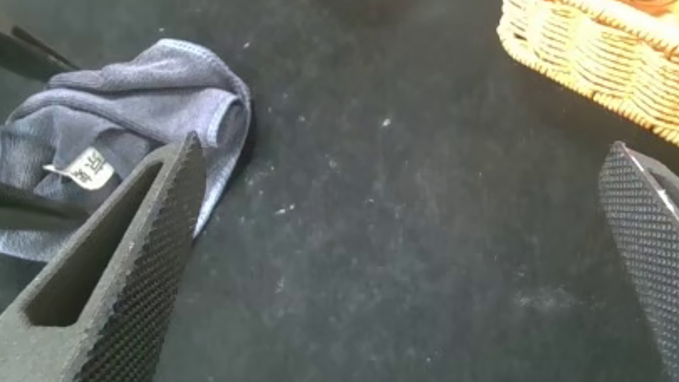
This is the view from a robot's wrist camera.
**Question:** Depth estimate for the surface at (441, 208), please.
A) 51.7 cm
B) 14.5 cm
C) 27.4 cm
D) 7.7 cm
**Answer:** C)

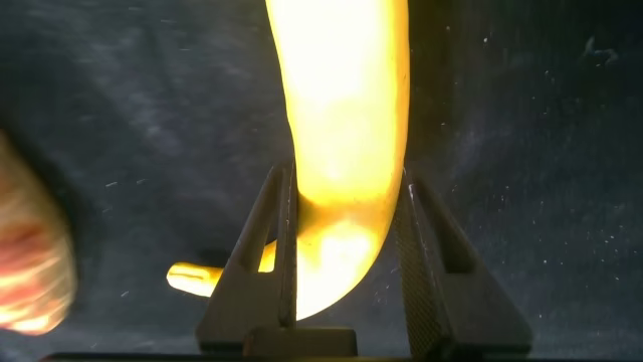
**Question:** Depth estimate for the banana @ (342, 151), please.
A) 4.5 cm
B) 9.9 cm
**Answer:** B)

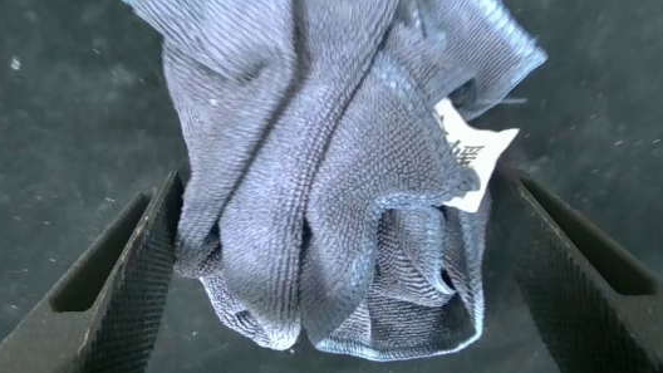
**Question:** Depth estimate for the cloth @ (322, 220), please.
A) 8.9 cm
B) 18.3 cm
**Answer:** A)

